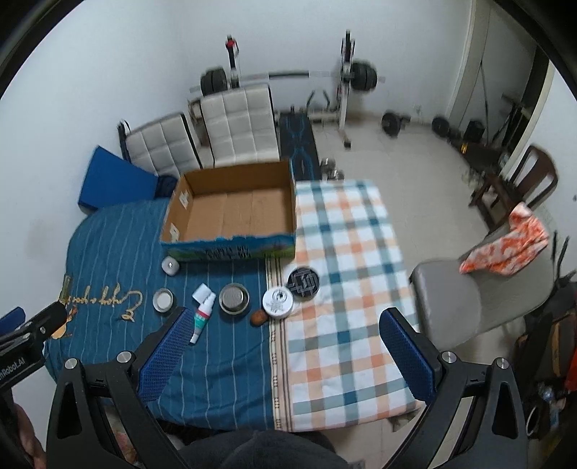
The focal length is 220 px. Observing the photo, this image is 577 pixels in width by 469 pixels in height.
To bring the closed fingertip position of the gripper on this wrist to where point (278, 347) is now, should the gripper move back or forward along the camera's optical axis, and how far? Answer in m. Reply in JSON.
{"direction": "forward", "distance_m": 0.329}

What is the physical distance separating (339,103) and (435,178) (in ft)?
3.738

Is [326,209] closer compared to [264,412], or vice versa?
[264,412]

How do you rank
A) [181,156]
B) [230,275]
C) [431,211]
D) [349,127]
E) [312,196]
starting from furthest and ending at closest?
[349,127], [431,211], [181,156], [312,196], [230,275]

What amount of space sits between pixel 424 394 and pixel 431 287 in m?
0.883

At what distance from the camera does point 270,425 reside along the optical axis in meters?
0.361

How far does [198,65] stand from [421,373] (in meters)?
2.269

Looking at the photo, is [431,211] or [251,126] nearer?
[251,126]

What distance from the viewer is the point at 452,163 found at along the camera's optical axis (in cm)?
179.1

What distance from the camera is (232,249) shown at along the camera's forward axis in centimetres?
52.3

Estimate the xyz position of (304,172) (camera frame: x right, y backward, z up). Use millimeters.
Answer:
(131, -1535, 508)

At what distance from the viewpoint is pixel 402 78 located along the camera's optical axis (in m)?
1.592

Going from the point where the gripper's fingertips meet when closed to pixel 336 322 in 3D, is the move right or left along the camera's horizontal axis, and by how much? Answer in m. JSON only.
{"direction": "right", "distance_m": 0.113}

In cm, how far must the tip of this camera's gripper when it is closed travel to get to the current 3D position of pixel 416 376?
8.3

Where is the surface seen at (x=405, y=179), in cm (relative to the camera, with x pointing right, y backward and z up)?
(101.6, -165.5, 54.3)

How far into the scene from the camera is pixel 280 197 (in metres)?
0.662

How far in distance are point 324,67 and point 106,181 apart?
1948 millimetres

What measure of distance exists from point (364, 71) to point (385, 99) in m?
0.732

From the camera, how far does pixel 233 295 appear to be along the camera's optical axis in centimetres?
48.9

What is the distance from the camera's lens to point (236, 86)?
151.5 cm

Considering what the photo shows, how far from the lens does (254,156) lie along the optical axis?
1.218 meters

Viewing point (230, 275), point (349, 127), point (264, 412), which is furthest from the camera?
point (349, 127)

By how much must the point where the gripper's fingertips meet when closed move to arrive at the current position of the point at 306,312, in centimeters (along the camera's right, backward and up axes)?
(4.4, -36.6, -12.4)

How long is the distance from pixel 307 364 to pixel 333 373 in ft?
0.202

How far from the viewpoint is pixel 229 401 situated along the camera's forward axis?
394 millimetres

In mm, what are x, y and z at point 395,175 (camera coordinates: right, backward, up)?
(924, -1676, 578)

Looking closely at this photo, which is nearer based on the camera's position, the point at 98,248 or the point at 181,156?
the point at 98,248
